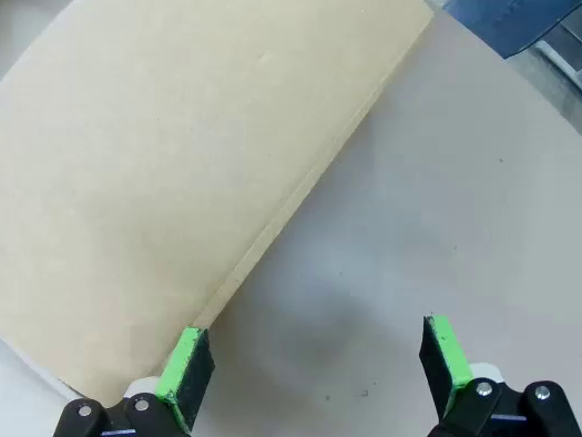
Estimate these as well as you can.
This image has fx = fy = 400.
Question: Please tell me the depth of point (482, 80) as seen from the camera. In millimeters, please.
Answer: 304

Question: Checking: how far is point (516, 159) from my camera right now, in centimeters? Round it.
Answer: 30

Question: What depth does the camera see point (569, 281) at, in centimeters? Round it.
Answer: 29

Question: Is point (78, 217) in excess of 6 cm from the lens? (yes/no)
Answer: yes

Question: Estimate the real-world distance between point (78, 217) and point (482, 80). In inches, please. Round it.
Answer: 13

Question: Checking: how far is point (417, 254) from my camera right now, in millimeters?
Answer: 274

